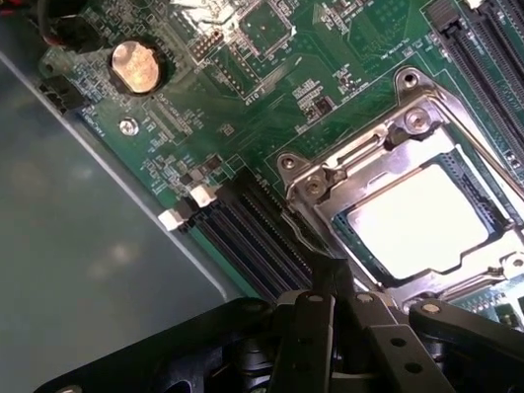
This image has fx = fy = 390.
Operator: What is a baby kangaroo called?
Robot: A joey.
Operator: distance the round coppery battery at (138, 66) and the item at (385, 170)
Answer in meters. A rough figure will do.
Robot: Around 0.10m.
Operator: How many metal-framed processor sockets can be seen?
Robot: There is one metal-framed processor socket.
Operator: What width must the gripper clear to close on the round coppery battery at (138, 66)? Answer in meters. A rough figure will do.
Robot: Somewhere near 0.02m.
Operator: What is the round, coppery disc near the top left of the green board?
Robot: A coin cell battery.
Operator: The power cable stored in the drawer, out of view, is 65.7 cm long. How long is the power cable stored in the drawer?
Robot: The power cable is 65.7 cm long.
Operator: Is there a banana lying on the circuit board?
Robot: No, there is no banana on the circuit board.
